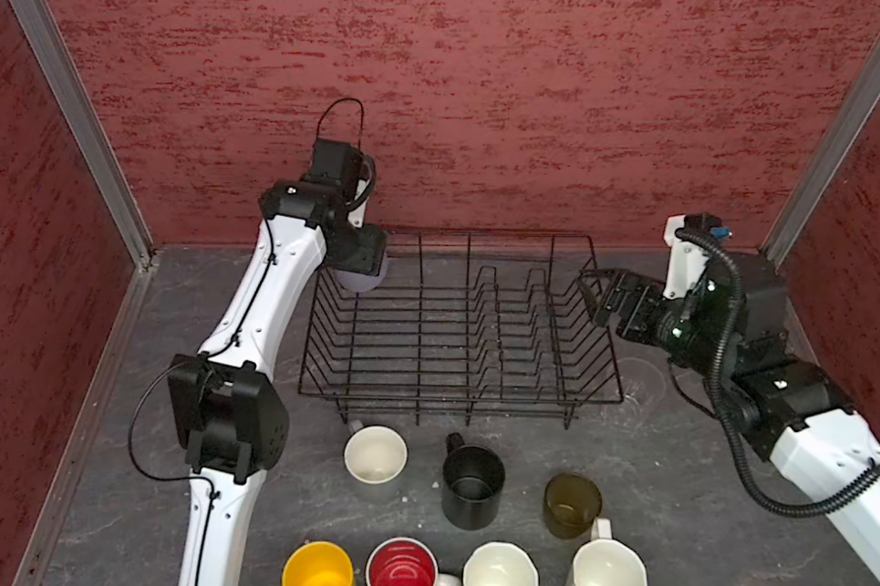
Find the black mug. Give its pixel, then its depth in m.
(472, 477), 0.913 m
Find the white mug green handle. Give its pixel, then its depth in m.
(502, 579), 0.825 m
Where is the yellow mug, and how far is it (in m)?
(318, 578), 0.840 m
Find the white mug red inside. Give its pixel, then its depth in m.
(404, 576), 0.856 m
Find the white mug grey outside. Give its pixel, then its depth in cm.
(372, 453), 90.9 cm
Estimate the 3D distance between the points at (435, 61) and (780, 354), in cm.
63.7
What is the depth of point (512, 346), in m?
1.09
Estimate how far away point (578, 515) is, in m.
0.91
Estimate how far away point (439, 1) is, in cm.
90.4
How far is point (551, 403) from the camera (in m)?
1.00
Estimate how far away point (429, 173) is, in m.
1.13
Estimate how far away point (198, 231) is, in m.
1.26
